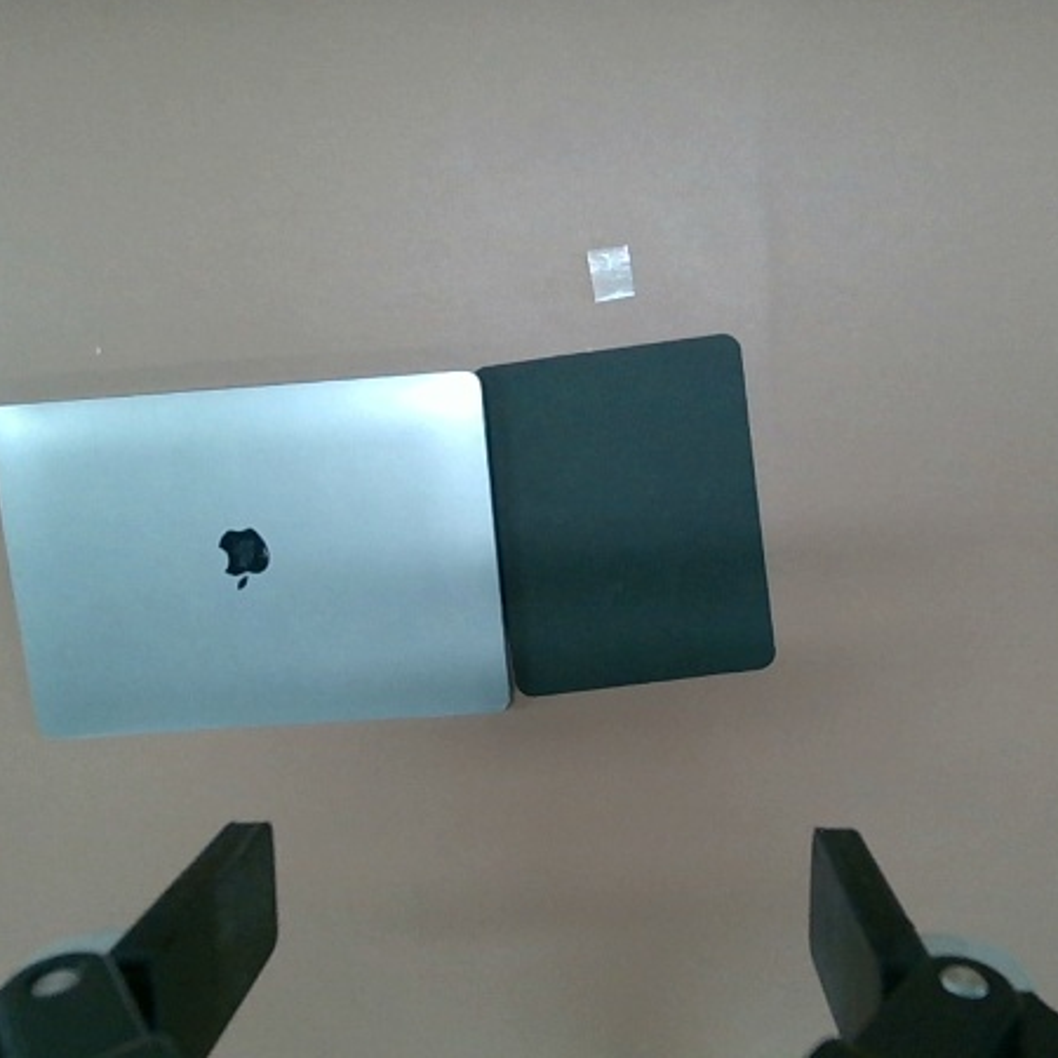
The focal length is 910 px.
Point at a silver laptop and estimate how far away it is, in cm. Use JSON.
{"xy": [236, 553], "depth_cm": 54.7}
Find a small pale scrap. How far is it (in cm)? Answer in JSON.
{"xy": [612, 283], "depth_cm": 53.6}
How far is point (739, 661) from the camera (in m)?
0.57
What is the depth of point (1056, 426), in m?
0.54
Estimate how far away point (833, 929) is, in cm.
13.1
